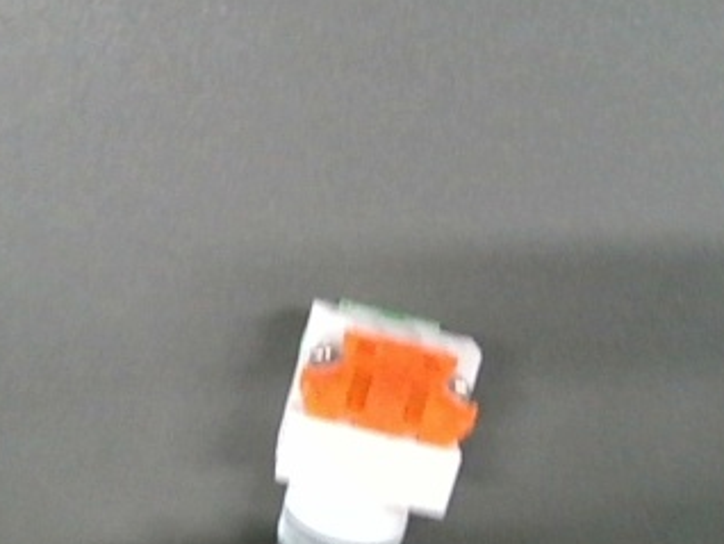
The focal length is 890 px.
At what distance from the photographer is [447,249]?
202mm

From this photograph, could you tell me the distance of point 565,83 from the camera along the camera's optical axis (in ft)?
0.647

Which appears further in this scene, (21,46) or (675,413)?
(675,413)

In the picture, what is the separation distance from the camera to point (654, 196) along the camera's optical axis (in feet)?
0.664

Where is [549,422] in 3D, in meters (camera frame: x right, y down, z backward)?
(0.044, 0.036, -0.210)

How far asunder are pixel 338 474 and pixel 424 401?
23 millimetres

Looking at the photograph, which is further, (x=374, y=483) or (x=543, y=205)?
(x=543, y=205)

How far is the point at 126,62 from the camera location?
7.54 inches

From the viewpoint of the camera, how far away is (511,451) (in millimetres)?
210

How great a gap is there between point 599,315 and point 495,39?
6.7 cm

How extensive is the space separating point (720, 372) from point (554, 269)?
0.048 m

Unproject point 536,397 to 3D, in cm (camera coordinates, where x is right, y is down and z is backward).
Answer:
(4.1, 3.0, -20.8)

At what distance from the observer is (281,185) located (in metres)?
0.197

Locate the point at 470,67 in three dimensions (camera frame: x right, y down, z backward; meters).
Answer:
(0.023, -0.044, -0.196)

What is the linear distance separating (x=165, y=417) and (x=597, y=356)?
0.336 ft

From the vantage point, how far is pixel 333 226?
7.85 inches

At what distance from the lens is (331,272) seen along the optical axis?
0.660 ft

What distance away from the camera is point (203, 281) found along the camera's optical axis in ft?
0.656

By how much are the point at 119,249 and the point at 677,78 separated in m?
0.129

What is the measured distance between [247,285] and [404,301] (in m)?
0.036
